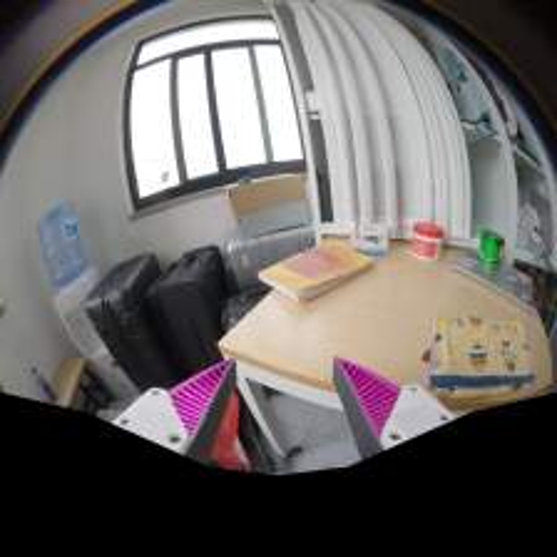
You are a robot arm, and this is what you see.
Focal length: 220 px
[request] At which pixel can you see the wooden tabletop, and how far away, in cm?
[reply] (x=374, y=304), 38cm
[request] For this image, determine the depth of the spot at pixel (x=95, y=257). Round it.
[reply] 94cm
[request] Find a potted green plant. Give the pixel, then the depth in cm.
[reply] not in frame
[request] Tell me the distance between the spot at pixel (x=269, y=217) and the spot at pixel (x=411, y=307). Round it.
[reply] 73cm
